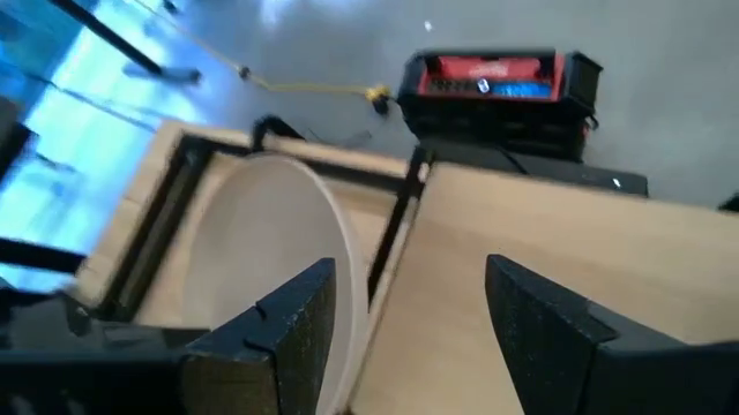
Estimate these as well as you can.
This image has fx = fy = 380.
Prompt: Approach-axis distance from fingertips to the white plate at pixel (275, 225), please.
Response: 149 mm

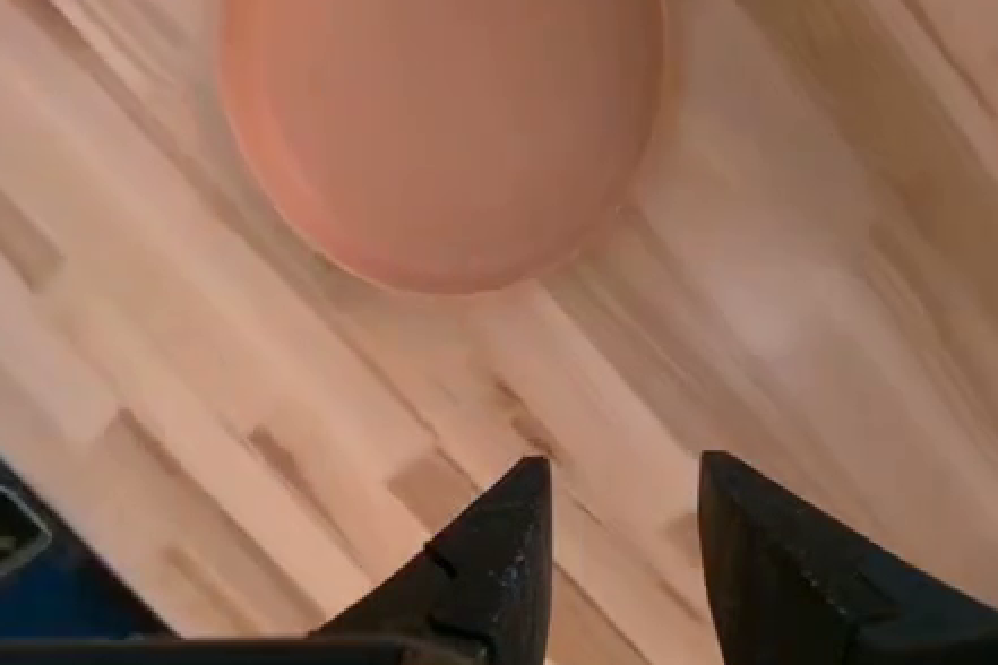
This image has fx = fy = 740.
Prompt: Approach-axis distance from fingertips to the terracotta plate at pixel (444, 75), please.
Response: 234 mm

